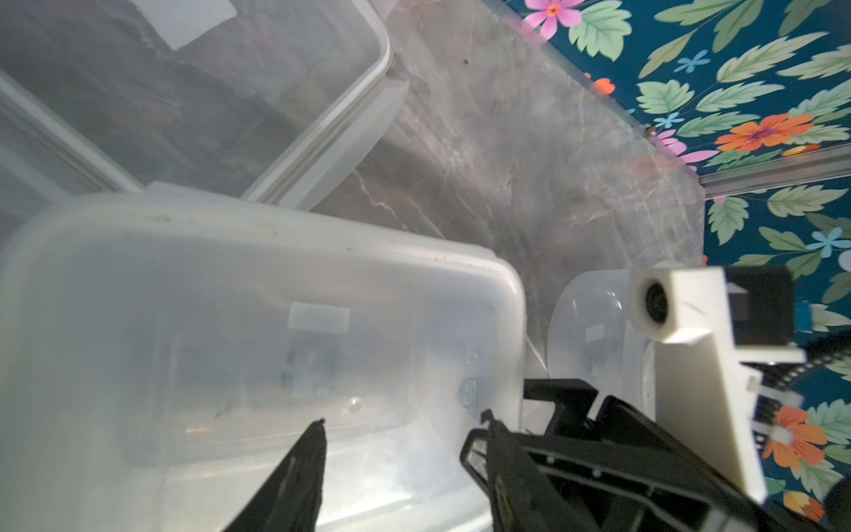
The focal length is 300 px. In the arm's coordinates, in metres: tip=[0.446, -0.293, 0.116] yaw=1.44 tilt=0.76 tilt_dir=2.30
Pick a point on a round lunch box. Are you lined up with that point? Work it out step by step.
Round lunch box: pixel (581, 322)
Spot straight below the gripper: (328, 371)
Gap right in the image ~ 0.258 m
Gap up in the image ~ 0.014 m
Image right, in the arm's axes = (cos(yaw), sin(yaw)) = (cos(1.44), sin(1.44)) = (0.130, 0.991)
Image up, in the arm's axes = (-sin(yaw), cos(yaw)) = (-0.991, 0.130)
Move = gap right * image right + gap up * image up = 0.258 * (0.130, 0.991) + 0.014 * (-0.991, 0.130) = (0.020, 0.257) m
Target = tip + move = (0.446, -0.293) + (0.020, 0.257) = (0.466, -0.036) m
Distance to move = sqrt(0.020**2 + 0.257**2) = 0.258 m
Lined up (within 0.02 m)? 0.258 >= 0.02, so no
